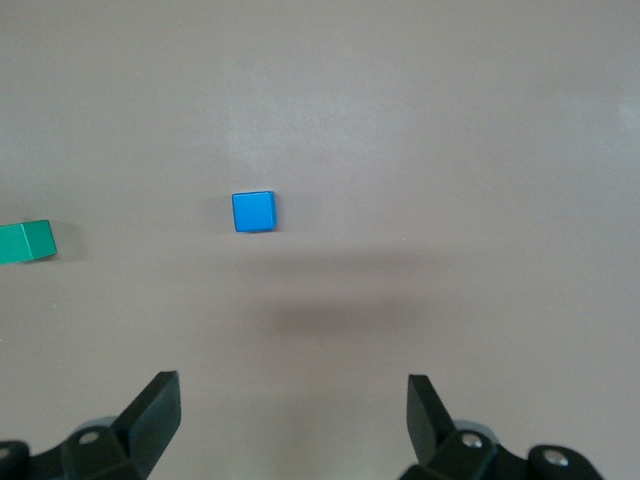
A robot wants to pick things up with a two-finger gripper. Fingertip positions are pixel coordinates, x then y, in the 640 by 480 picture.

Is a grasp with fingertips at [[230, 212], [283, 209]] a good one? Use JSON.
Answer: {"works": true}

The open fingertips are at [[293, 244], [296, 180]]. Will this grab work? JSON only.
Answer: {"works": false, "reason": "misses"}

